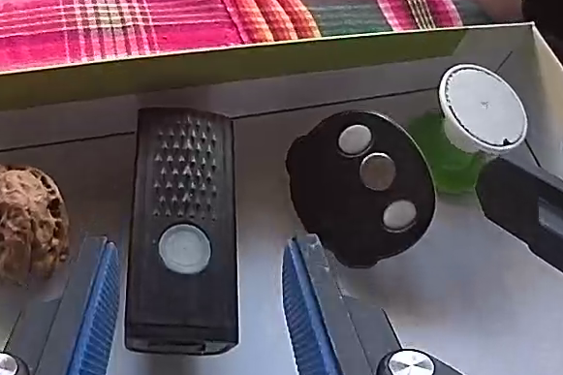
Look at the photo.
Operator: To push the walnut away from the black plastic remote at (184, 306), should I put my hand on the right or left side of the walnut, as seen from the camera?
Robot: right
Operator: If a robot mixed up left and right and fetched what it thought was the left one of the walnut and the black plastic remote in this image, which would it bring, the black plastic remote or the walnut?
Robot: the black plastic remote
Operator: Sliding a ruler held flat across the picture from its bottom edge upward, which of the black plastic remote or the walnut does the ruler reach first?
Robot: the black plastic remote
